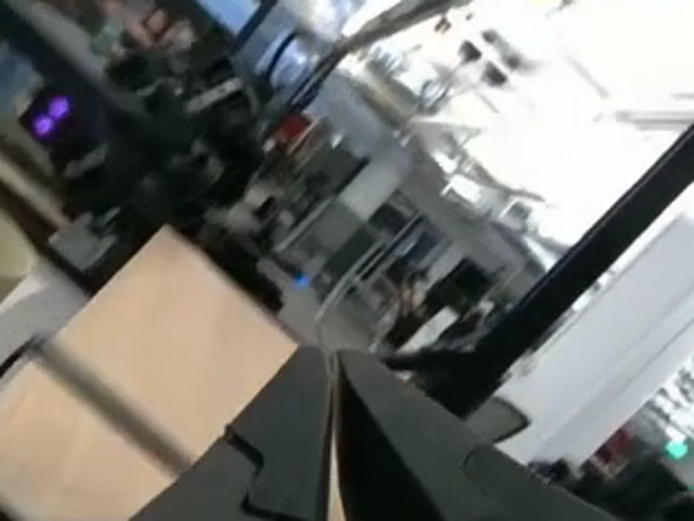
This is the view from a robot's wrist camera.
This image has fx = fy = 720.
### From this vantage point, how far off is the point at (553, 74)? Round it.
Around 467 cm

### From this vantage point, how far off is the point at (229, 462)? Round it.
Around 7 cm

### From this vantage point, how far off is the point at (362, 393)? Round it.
Around 9 cm

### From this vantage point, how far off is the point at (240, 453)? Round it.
Around 7 cm

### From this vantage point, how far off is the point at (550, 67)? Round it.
Around 467 cm

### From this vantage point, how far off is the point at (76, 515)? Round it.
Around 18 cm

